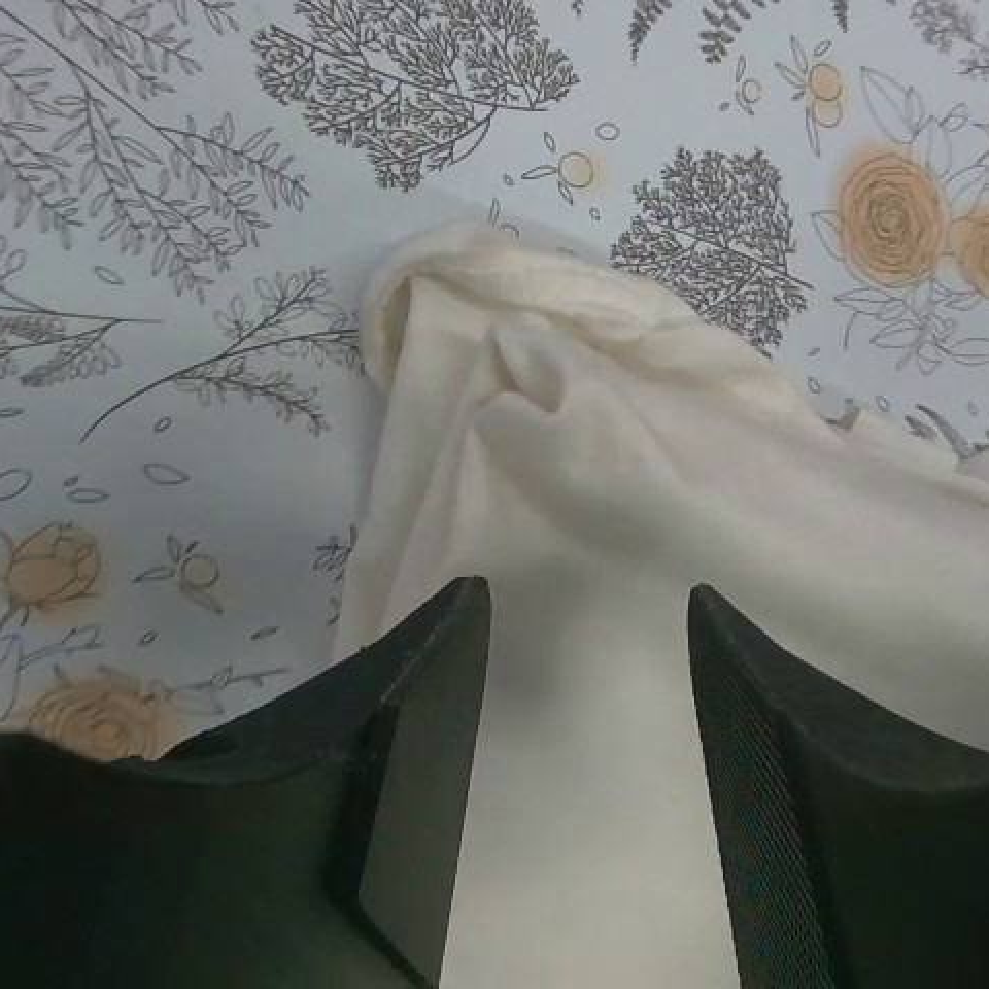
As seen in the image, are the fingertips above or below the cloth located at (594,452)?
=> Below.
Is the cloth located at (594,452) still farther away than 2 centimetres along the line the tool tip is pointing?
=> Yes.
